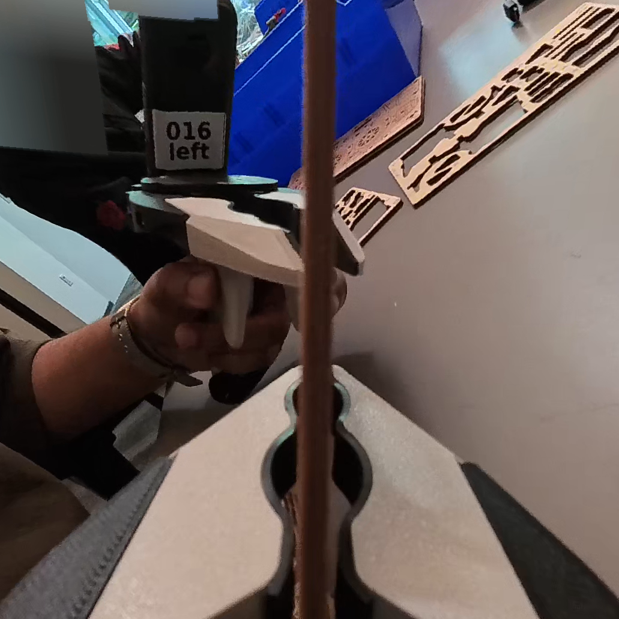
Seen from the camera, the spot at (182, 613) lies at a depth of 0.06 meters.
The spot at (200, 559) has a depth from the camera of 0.07 meters.
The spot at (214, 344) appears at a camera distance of 0.27 meters.
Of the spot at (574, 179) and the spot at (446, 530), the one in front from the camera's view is the spot at (446, 530).
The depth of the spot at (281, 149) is 0.58 meters.
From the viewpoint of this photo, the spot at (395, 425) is 0.10 meters away.
